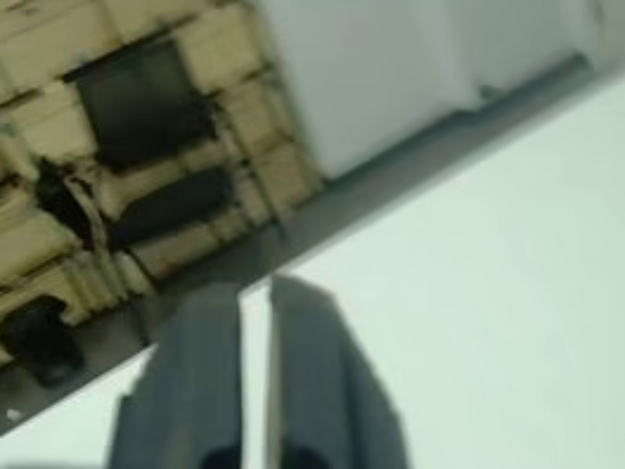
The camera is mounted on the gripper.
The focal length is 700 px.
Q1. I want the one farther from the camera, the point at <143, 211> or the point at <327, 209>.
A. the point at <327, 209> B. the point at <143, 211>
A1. A.

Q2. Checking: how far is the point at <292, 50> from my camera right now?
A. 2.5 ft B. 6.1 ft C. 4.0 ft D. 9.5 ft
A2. D.

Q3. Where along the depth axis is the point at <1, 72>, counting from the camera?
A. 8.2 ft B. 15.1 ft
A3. A.

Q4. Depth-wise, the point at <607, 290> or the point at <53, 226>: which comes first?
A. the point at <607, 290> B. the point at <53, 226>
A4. A.

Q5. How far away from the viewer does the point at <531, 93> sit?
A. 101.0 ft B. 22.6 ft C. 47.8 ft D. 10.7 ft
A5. D.

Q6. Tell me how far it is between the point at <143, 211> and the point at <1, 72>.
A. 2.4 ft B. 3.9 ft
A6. A.

